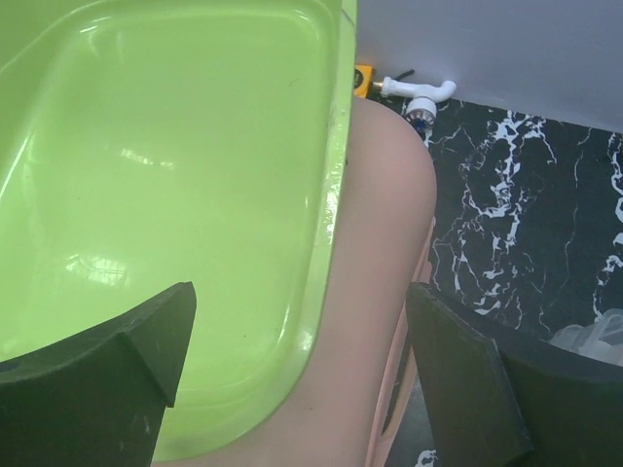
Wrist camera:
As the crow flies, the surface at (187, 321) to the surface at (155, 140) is 19.5 centimetres.
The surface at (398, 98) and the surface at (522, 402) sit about 55.9 centimetres from each other.
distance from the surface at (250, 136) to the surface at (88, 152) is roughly 12.5 centimetres
